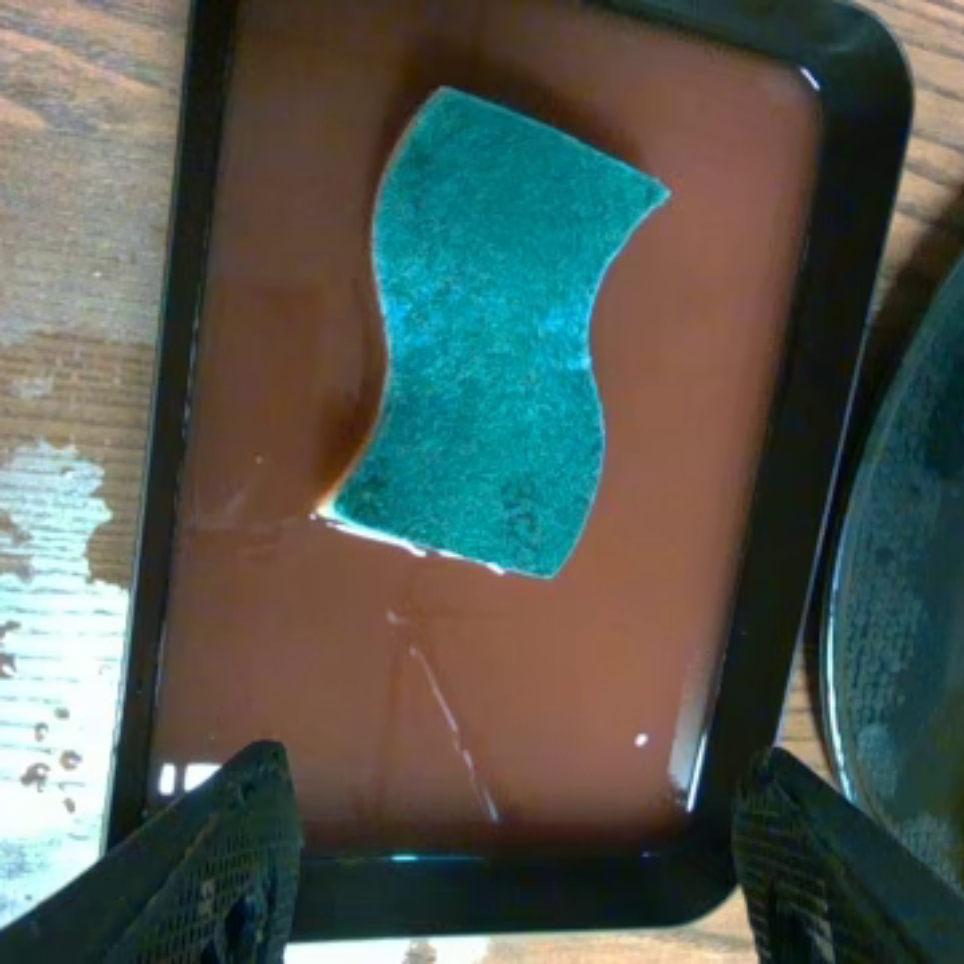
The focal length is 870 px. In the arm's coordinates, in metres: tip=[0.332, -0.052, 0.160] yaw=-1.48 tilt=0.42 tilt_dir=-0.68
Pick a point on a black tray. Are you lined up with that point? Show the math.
Black tray: at (657, 885)
Going straight down, the gripper lands at: (354, 530)
Gap right in the image ≈ 0.096 m
Gap up in the image ≈ -0.124 m
Image right, in the arm's axes = (cos(yaw), sin(yaw)) = (cos(-1.48), sin(-1.48)) = (0.091, -0.996)
Image up, in the arm's axes = (-sin(yaw), cos(yaw)) = (0.996, 0.091)
Move = gap right · image right + gap up · image up = 0.096 · (0.091, -0.996) + (-0.124) · (0.996, 0.091) = (-0.115, -0.107) m
Goal = tip + move = (0.332, -0.052) + (-0.115, -0.107) = (0.217, -0.159) m
Length of the move = √((-0.115)² + (-0.107)²) = 0.157 m
Lined up (within 0.02 m)? 0.157 ≥ 0.02, so no
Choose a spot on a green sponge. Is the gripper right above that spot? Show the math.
Green sponge: at (507, 210)
Going straight down, the gripper lands at: (354, 530)
Gap right in the image ≈ 0.040 m
Gap up in the image ≈ 0.083 m
Image right, in the arm's axes = (cos(yaw), sin(yaw)) = (cos(-1.48), sin(-1.48)) = (0.091, -0.996)
Image up, in the arm's axes = (-sin(yaw), cos(yaw)) = (0.996, 0.091)
Move = gap right · image right + gap up · image up = 0.040 · (0.091, -0.996) + 0.083 · (0.996, 0.091) = (0.086, -0.032) m
Goal = tip + move = (0.332, -0.052) + (0.086, -0.032) = (0.418, -0.084) m
Length of the move = √(0.086² + (-0.032)²) = 0.092 m
Lined up (within 0.02 m)? 0.092 ≥ 0.02, so no
